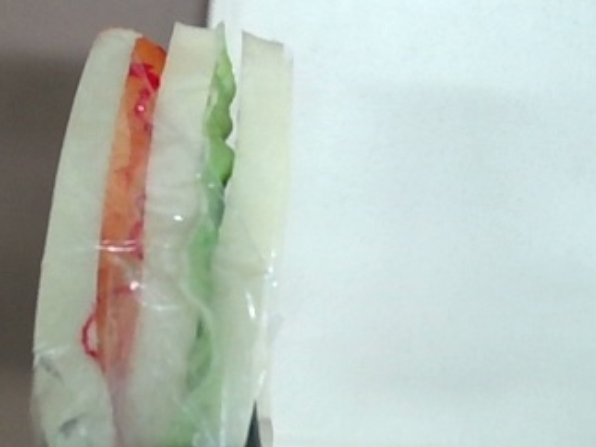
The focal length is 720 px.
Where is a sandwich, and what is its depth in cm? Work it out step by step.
Location: (159, 318)
Edges: (36, 315), (267, 343)
Size in pixels = √((267 − 36)² + (343 − 315)²) = 233 px
Physical size ≈ 3.8 cm
Depth = focal length × physical size / size in pixels = 720 × 3.8 / 233 = 11.7 cm
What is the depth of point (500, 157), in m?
0.342
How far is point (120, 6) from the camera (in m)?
0.316
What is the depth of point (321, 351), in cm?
36.2
